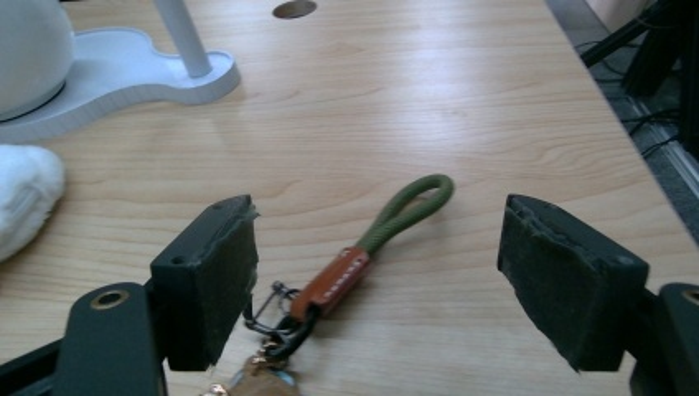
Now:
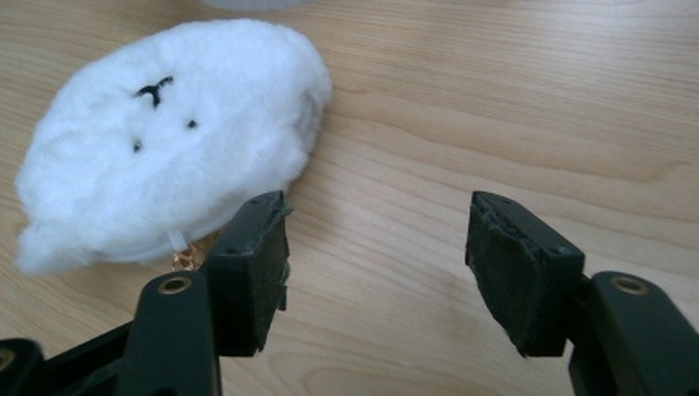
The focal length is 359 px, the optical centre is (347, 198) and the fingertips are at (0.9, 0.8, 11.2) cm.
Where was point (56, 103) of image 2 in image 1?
out of view
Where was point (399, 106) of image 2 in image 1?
[124, 185]
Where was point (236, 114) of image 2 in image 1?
out of view
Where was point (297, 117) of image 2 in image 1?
[9, 201]
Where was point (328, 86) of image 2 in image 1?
[57, 179]
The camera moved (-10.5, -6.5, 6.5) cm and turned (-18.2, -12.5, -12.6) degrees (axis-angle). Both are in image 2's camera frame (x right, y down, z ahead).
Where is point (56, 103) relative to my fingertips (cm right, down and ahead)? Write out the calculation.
In image 1: out of view, so can't triangulate
Estimated depth ≈ 16.8 cm
Right of the camera ≈ -13.8 cm
Down from the camera ≈ -4.5 cm
Offset = (right, down, depth) − fingertips = (-13.8, -4.5, 16.8) − (0.9, 0.8, 11.2) = (-14.7, -5.3, 5.6) cm
Is that point where the fingertips would close? no
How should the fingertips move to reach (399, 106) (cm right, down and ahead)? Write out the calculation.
In image 1: (124, 185)
Lens distortion: small
With the camera's turn undone = (124, 185) rotated by (18.2, 12.5, 12.6) degrees = (228, 33)
Parallax in x = 228 − 399 = -171 px
Pixels from centre = 228 − 347 = -119 px
Depth = (focal length × move right − pixels from centre × move ahead) ÷ parallax = (359 × (-10.5) − (-119) × 6.5) ÷ (-171) = (-3769.5 − (-773.5)) ÷ (-171) = -2996 ÷ (-171) = 17.5 cm
Right of the camera = (x − centre x) × depth ÷ focal length = (399 − 347) × 17.5 ÷ 359 = 2.5 cm
Down from the camera = (y − centre y) × depth ÷ focal length = (106 − 198) × 17.5 ÷ 359 = -4.5 cm
Offset = (right, down, depth) − fingertips = (2.5, -4.5, 17.5) − (0.9, 0.8, 11.2) = (1.6, -5.3, 6.3) cm
Is that point where the fingertips would close? no
